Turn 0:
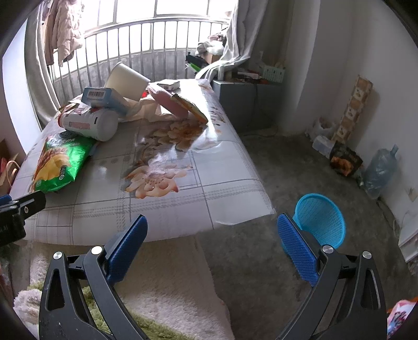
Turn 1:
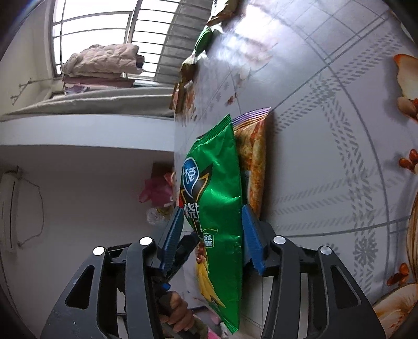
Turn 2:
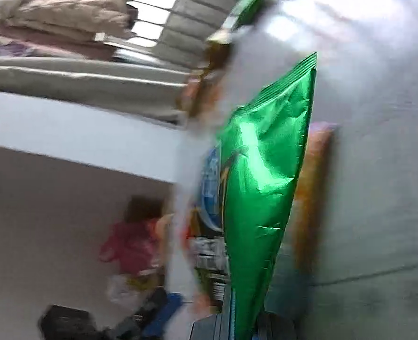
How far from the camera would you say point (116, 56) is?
About 151.2 centimetres
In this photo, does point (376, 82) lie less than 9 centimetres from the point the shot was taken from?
No
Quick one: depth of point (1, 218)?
About 97.2 centimetres
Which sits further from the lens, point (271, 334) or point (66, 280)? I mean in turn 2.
Point (66, 280)
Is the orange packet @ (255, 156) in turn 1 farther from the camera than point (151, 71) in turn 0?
No
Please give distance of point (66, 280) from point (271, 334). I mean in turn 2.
About 125.6 centimetres
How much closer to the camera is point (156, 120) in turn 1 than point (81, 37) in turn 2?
27.2 centimetres
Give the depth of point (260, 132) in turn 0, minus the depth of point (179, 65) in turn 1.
-48.6 centimetres
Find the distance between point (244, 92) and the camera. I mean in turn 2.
About 30.9 centimetres
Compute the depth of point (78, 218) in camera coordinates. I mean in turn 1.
About 84.0 centimetres
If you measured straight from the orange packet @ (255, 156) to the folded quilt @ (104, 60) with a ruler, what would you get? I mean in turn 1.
About 164.1 centimetres
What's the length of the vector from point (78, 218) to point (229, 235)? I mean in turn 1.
About 126.8 centimetres
